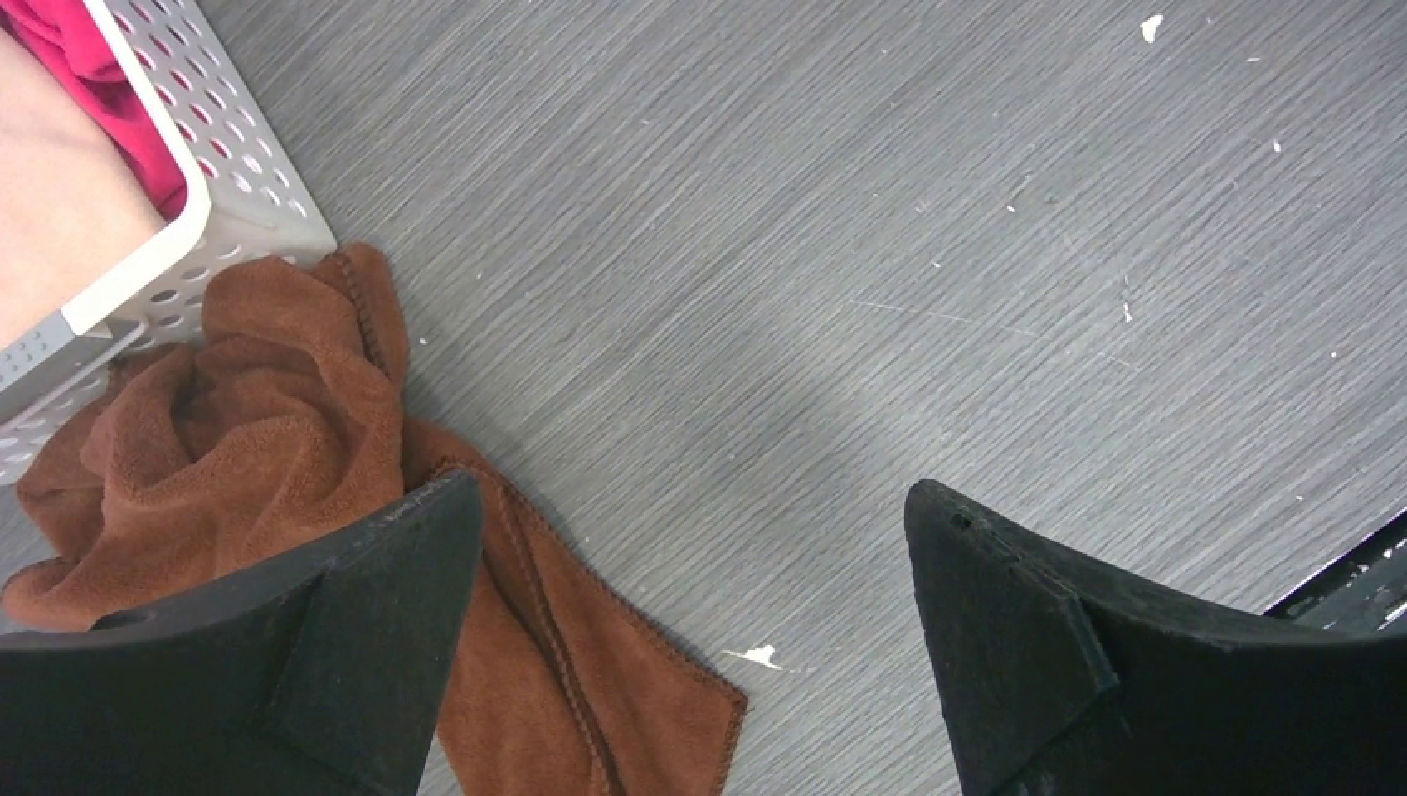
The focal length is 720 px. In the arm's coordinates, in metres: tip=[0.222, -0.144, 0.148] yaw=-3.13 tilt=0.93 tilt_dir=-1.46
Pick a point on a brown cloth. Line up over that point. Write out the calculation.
Brown cloth: pixel (246, 443)
Going straight down, the gripper lands at: (742, 464)
Error right in the picture ≈ -0.157 m
Error up in the picture ≈ 0.009 m
Picture right, in the arm's axes = (cos(yaw), sin(yaw)) = (cos(-3.13), sin(-3.13)) = (-1.000, -0.012)
Picture up, in the arm's axes = (-sin(yaw), cos(yaw)) = (0.012, -1.000)
Move = error right · picture right + error up · picture up = -0.157 · (-1.000, -0.012) + 0.009 · (0.012, -1.000) = (0.157, -0.007) m
Goal = tip + move = (0.222, -0.144) + (0.157, -0.007) = (0.379, -0.151) m
Distance to move = √(0.157² + (-0.007)²) = 0.157 m
Lined up to begin with (within 0.02 m)? 0.157 ≥ 0.02, so no
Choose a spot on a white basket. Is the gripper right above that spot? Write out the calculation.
White basket: pixel (251, 216)
Going straight down, the gripper lands at: (742, 464)
Error right in the picture ≈ -0.165 m
Error up in the picture ≈ 0.087 m
Picture right, in the arm's axes = (cos(yaw), sin(yaw)) = (cos(-3.13), sin(-3.13)) = (-1.000, -0.012)
Picture up, in the arm's axes = (-sin(yaw), cos(yaw)) = (0.012, -1.000)
Move = error right · picture right + error up · picture up = -0.165 · (-1.000, -0.012) + 0.087 · (0.012, -1.000) = (0.166, -0.085) m
Goal = tip + move = (0.222, -0.144) + (0.166, -0.085) = (0.388, -0.229) m
Distance to move = √(0.166² + (-0.085)²) = 0.186 m
Lined up (within 0.02 m)? 0.186 ≥ 0.02, so no
